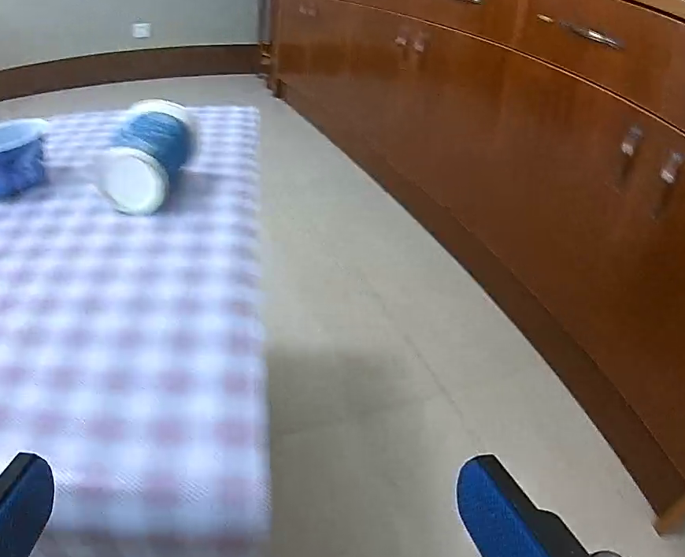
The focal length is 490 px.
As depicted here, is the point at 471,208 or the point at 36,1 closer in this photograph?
the point at 471,208

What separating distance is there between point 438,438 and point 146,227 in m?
0.62

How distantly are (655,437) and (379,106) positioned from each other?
117.0 cm

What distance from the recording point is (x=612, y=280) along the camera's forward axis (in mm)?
780

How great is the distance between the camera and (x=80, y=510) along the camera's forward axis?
0.517 feet

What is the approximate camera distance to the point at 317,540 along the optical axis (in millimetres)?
591

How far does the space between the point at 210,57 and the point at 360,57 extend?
1418 mm

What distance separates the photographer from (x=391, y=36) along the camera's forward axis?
1290 mm

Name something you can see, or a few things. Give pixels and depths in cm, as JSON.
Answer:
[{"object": "long wooden sideboard", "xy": [604, 122], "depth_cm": 74.0}]

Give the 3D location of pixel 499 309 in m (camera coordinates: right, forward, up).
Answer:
(0.372, 1.097, -0.066)

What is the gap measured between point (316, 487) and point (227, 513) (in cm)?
53.6

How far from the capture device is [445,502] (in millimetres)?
671

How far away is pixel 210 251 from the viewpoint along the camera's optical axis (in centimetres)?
30.8

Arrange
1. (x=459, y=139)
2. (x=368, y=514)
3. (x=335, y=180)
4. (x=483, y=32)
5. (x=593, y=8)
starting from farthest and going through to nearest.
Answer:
1. (x=335, y=180)
2. (x=459, y=139)
3. (x=483, y=32)
4. (x=593, y=8)
5. (x=368, y=514)

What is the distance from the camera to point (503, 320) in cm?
106.7

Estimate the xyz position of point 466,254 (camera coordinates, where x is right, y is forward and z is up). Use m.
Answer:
(0.313, 1.189, 0.061)

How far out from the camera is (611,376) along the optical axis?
795 millimetres

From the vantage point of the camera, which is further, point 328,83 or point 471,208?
point 328,83
